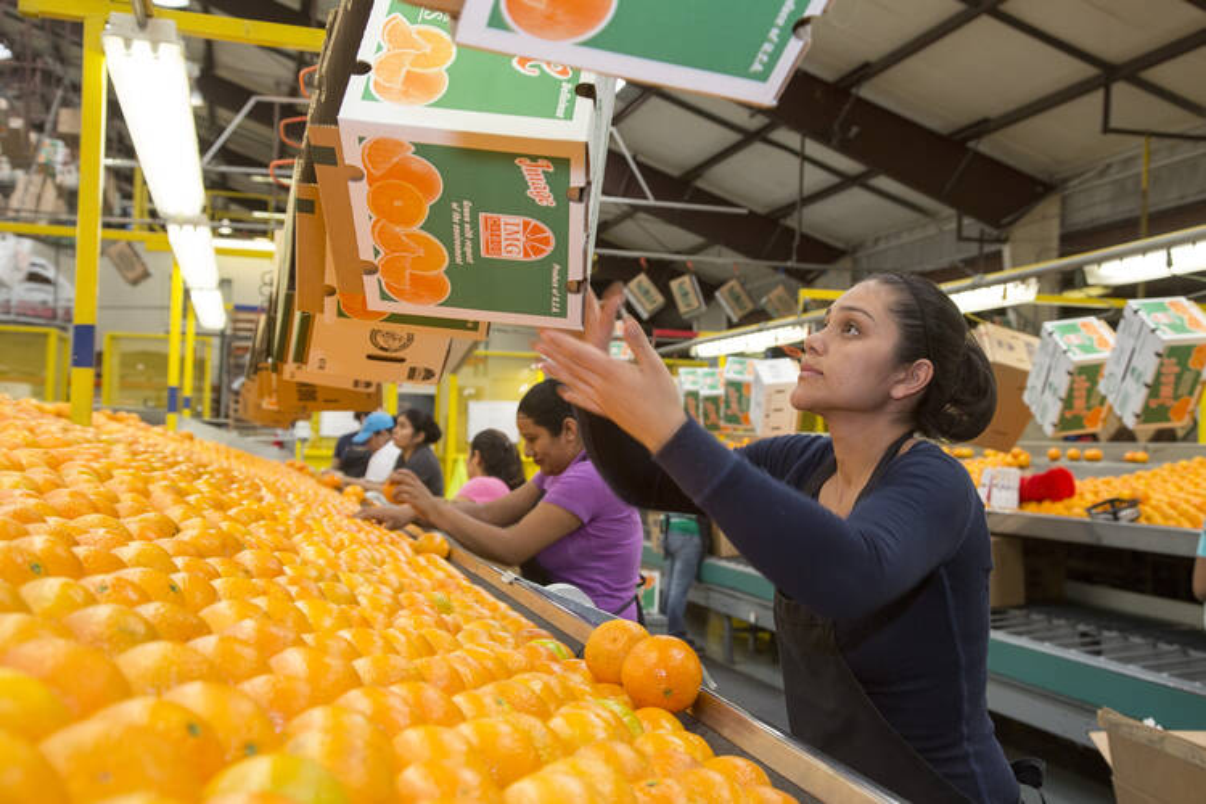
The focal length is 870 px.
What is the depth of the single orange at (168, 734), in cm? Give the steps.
Edge pixels: (114, 704), (218, 771)
Actual span ≈ 9.8 cm
Span in pixels = √((218 − 114)² + (771 − 704)²) = 124 px
Distance = focal length × actual span / span in pixels = 870 × 9.8 / 124 = 68.8 cm
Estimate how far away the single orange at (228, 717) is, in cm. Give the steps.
Edge pixels: (193, 681), (262, 752)
Actual span ≈ 9.0 cm
Span in pixels = √((262 − 193)² + (752 − 681)²) = 99 px
Distance = focal length × actual span / span in pixels = 870 × 9.0 / 99 = 79.1 cm
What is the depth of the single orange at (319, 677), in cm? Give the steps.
Edge pixels: (281, 651), (349, 690)
Actual span ≈ 9.4 cm
Span in pixels = √((349 − 281)² + (690 − 651)²) = 78 px
Distance = focal length × actual span / span in pixels = 870 × 9.4 / 78 = 104.8 cm
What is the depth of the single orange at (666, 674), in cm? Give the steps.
Edge pixels: (620, 674), (703, 674)
Actual span ≈ 14.0 cm
Span in pixels = 703 − 620 = 83 px
Distance = focal length × actual span / span in pixels = 870 × 14.0 / 83 = 146.7 cm
